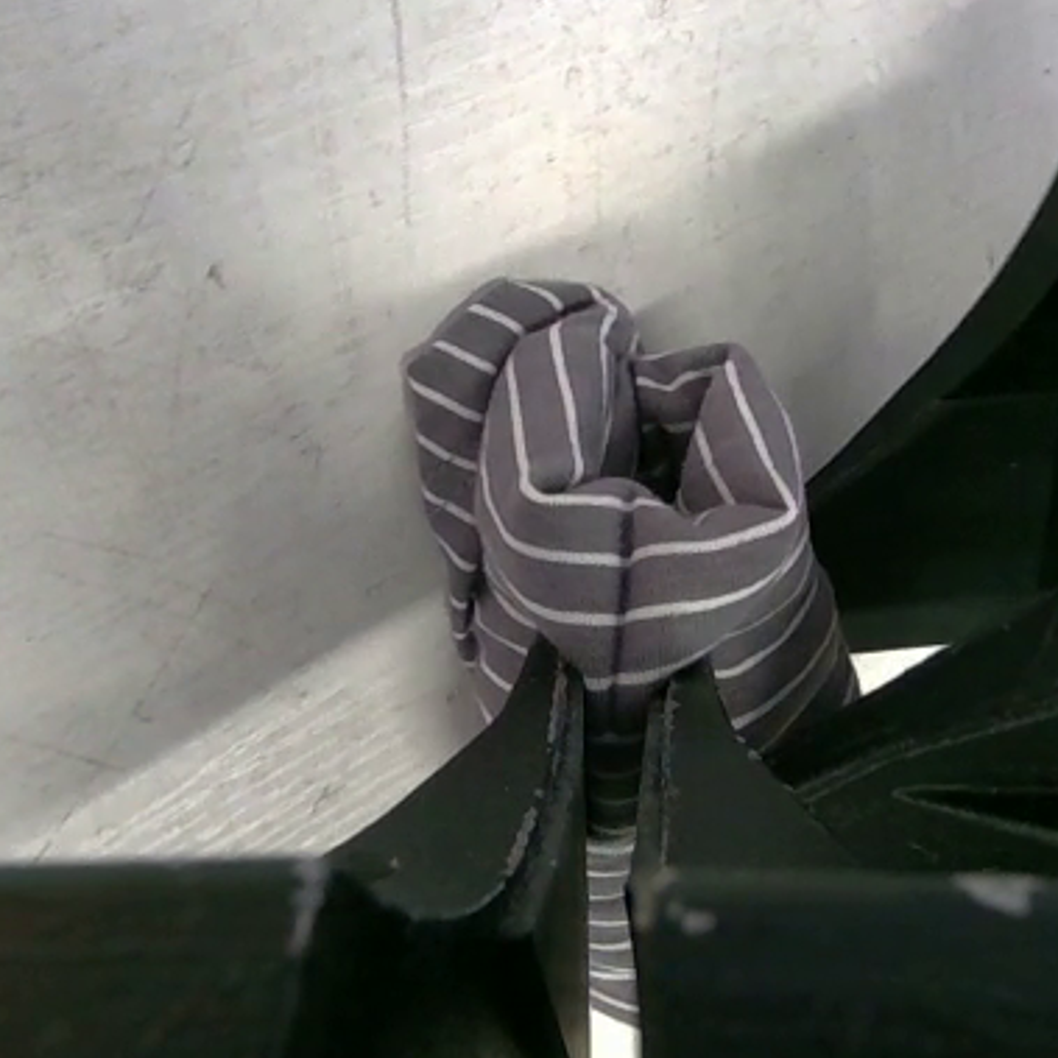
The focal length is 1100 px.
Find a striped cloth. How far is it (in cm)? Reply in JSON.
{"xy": [609, 484], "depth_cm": 13.0}
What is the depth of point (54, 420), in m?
0.125
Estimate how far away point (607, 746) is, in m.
0.100
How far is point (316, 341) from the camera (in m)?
0.140
